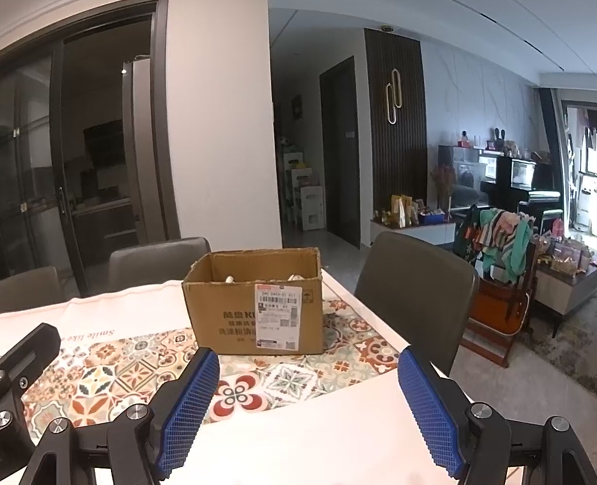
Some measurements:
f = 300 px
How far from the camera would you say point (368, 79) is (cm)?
244.1 cm

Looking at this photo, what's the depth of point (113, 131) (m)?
3.015 m

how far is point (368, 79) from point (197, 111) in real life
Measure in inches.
68.4 in

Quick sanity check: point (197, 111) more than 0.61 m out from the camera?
yes

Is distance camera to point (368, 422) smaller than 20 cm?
no

